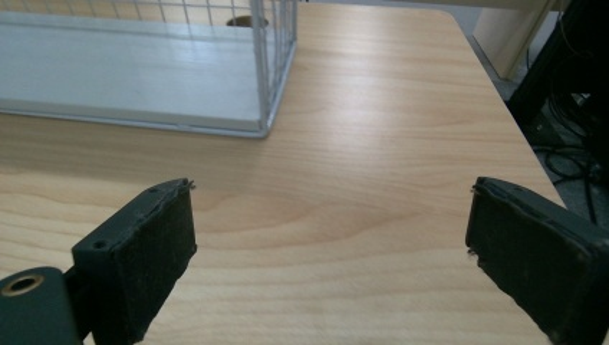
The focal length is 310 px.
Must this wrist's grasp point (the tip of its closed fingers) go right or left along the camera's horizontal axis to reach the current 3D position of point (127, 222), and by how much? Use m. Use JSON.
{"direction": "left", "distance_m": 0.047}

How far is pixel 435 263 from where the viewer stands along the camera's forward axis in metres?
0.16

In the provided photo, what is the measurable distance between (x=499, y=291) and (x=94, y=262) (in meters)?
0.17

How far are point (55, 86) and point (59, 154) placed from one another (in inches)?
2.92

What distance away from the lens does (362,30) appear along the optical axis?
1.144ft

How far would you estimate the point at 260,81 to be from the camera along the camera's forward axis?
19.6cm

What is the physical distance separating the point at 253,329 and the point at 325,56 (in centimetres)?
25.3

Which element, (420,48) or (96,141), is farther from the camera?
(420,48)

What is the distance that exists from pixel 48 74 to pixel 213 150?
17.3 cm

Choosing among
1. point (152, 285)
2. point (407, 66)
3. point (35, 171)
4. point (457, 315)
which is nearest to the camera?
point (152, 285)

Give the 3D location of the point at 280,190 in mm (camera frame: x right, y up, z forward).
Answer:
(-14, -11, 192)

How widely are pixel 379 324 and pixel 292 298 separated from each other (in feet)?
0.14

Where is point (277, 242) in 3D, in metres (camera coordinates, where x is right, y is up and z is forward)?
(-0.014, -0.037, 0.167)

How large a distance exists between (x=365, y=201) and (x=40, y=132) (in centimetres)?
23.7

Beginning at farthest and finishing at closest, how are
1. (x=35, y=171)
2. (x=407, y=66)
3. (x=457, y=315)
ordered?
1. (x=407, y=66)
2. (x=35, y=171)
3. (x=457, y=315)

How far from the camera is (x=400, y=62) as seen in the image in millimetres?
301

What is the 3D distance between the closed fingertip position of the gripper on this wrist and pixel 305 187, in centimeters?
8.1

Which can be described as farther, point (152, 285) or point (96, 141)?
point (96, 141)

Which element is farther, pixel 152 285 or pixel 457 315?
pixel 457 315

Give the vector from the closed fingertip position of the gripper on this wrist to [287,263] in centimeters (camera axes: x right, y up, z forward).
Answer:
(-1.7, -4.0, 4.7)

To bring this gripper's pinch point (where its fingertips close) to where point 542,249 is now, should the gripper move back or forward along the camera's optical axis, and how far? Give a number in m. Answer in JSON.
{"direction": "back", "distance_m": 0.046}

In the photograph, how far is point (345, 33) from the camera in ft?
1.12

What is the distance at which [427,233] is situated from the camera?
0.564 feet

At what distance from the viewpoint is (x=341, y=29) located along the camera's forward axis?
35.0 centimetres

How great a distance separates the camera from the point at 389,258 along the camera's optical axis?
6.38 inches

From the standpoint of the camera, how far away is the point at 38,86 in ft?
0.81

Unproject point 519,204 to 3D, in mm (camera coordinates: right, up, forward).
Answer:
(50, -8, 72)
